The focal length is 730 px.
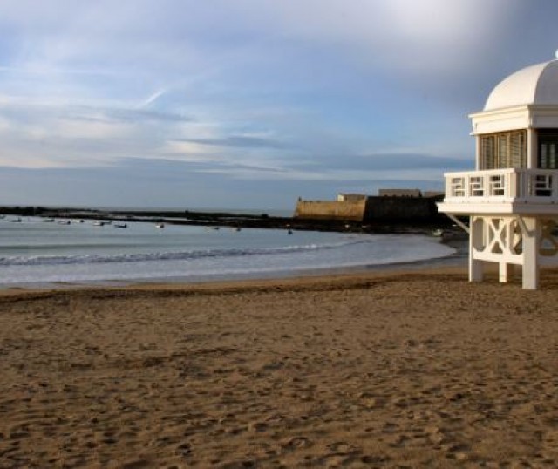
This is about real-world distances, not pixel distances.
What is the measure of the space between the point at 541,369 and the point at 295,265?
22.8 m

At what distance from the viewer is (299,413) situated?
634 centimetres

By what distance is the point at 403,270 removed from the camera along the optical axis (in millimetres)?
27062

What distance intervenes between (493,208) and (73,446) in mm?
12014

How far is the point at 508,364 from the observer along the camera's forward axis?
834 cm

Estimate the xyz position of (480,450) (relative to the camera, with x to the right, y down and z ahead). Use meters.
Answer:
(1.50, 1.60, 5.40)

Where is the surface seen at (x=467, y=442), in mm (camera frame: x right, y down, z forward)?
(1446, 1593, 5570)

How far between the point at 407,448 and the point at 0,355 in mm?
5789

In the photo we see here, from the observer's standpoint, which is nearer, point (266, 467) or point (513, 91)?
point (266, 467)

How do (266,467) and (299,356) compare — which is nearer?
(266,467)

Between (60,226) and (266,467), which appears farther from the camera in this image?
(60,226)

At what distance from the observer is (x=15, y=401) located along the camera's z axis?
22.0 ft

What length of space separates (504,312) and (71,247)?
1392 inches

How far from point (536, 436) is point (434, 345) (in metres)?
3.92

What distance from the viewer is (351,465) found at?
5047mm

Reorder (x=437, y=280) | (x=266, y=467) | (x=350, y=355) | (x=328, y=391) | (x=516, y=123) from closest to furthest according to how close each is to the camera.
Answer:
(x=266, y=467)
(x=328, y=391)
(x=350, y=355)
(x=516, y=123)
(x=437, y=280)

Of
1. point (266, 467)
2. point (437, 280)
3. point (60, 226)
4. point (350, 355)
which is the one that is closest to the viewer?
point (266, 467)

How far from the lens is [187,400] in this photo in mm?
6840

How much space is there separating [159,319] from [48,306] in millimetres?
3241

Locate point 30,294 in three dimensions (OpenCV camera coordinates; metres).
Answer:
(-6.02, 1.45, 17.59)

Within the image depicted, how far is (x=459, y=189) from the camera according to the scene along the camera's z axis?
17.2 meters

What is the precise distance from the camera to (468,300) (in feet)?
47.9

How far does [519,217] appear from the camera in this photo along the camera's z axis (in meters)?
15.7
